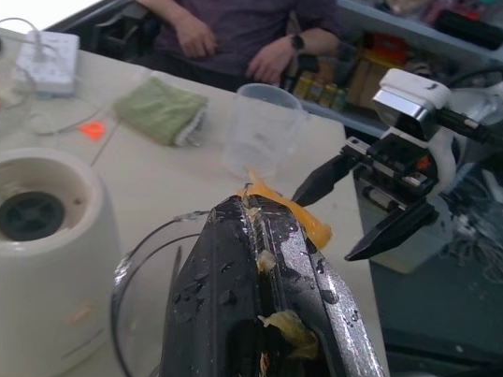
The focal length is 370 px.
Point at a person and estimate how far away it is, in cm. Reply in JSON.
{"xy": [248, 0], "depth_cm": 103.0}
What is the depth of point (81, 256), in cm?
24.5
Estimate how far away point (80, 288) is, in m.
0.26
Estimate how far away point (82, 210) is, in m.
0.26
